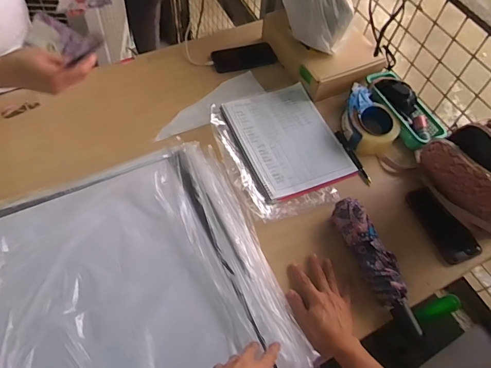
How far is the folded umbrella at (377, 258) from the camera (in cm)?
70.4
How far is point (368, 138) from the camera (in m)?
0.833
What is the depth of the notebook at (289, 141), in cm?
84.9
